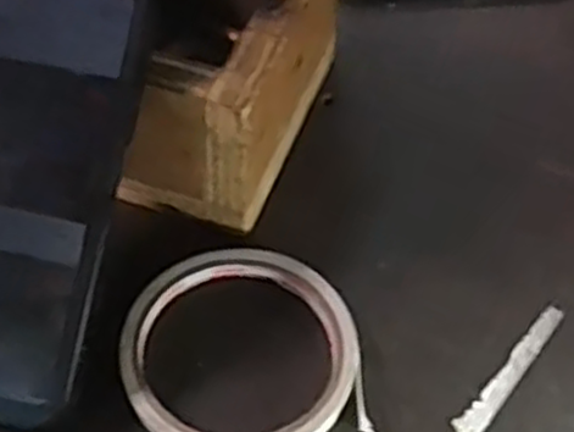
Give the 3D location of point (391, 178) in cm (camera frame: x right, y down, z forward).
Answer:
(4.8, -1.7, 42.3)

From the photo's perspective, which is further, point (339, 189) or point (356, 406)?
point (339, 189)

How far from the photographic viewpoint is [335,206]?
0.411 m

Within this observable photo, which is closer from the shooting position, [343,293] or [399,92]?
[343,293]

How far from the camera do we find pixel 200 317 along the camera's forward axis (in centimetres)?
37.4

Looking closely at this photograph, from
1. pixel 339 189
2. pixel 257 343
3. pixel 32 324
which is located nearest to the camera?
pixel 32 324

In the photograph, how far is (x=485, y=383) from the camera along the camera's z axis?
35.8 cm

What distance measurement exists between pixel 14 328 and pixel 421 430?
157mm

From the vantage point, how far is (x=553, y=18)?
491 millimetres

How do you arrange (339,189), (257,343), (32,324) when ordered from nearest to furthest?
(32,324)
(257,343)
(339,189)

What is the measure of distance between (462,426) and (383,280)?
71mm

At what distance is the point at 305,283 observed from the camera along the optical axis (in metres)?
0.376

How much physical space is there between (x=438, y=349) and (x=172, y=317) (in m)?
0.108

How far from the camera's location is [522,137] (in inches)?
17.38

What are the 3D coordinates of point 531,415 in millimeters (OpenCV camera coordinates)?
(92, 75, 350)

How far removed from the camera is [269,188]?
41.1cm

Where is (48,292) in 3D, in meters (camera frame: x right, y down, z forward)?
(-0.090, 0.029, 0.336)

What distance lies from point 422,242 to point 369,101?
0.086 metres

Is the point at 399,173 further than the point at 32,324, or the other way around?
the point at 399,173

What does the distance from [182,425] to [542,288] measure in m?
0.161

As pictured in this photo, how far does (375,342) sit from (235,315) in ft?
0.192

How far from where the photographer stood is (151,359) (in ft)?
1.170

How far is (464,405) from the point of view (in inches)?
13.85
